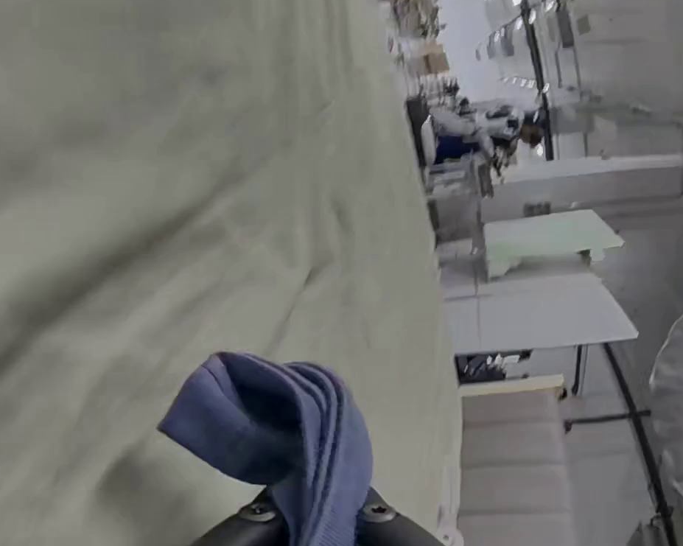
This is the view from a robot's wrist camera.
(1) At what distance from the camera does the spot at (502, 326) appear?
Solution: 10.6 feet
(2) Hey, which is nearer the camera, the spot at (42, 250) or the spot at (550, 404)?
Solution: The spot at (42, 250)
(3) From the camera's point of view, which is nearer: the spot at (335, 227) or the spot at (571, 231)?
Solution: The spot at (335, 227)
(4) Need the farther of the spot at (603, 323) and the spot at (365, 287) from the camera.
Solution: The spot at (603, 323)
